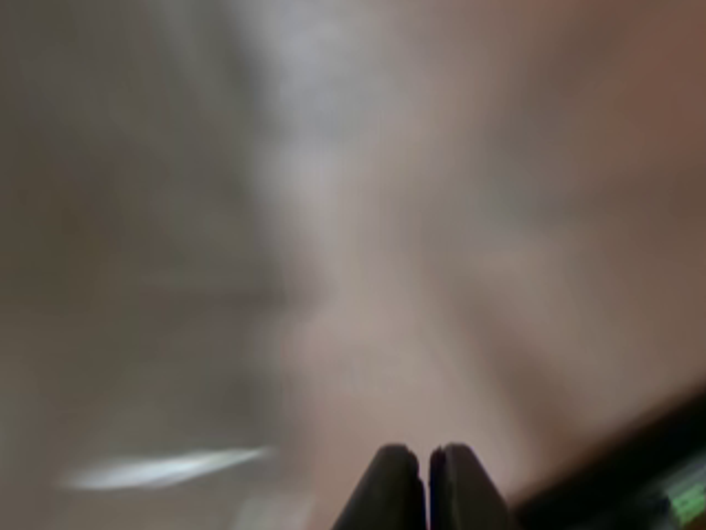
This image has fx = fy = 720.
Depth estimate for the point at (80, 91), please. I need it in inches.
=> I'd estimate 3.6 inches.
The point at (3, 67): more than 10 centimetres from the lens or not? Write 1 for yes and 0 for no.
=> 0
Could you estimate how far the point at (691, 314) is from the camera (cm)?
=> 20.9 centimetres, roughly.
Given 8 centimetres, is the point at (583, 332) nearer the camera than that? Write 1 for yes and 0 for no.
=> 0
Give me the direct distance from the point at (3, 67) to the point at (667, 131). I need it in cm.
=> About 11.8 centimetres.
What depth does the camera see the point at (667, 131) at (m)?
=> Somewhere near 0.141 metres.
